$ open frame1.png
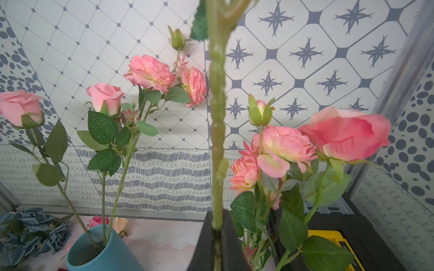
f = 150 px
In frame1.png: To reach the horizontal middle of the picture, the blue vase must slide right.
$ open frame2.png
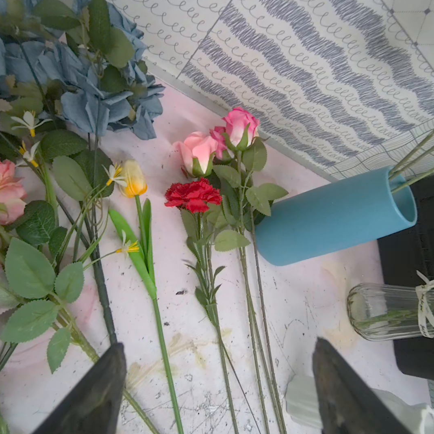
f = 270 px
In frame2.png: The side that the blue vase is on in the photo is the right.
